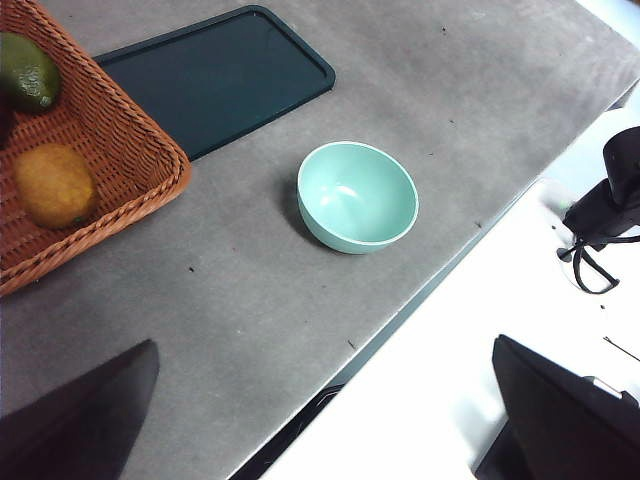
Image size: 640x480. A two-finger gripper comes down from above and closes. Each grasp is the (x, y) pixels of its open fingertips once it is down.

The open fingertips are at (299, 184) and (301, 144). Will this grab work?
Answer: No

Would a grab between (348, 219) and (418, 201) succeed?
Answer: Yes

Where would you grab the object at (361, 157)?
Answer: [[286, 219], [336, 210]]

